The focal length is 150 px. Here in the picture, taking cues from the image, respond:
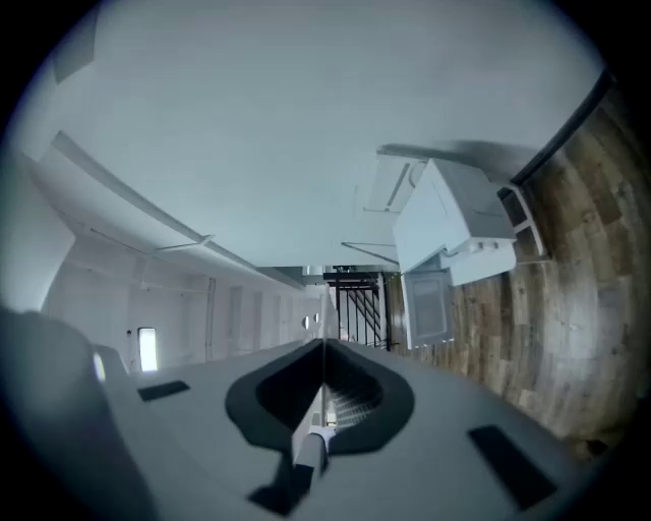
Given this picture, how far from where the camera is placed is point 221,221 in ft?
2.95

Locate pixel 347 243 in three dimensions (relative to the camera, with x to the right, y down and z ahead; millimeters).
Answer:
(159, -150, 1295)

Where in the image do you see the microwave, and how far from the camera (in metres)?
[448,220], 0.359 metres

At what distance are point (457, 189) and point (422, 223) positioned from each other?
0.581 feet

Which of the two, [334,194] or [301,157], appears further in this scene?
[334,194]

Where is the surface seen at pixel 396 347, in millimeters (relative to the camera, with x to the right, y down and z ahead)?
(1065, 1362, 2126)

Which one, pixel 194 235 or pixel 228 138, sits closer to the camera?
pixel 228 138

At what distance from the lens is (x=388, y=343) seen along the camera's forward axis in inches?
93.60

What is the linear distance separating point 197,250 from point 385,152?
169.0 centimetres

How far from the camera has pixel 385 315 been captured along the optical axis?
2608 mm

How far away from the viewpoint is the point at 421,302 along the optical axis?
649mm

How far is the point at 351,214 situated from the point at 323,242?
455 millimetres

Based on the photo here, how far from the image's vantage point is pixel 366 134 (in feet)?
1.36

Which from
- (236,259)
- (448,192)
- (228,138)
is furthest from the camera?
(236,259)

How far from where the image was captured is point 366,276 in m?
2.97

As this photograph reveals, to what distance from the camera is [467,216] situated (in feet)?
1.00

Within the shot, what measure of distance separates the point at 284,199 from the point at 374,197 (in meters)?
0.46

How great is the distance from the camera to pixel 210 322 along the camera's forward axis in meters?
2.32
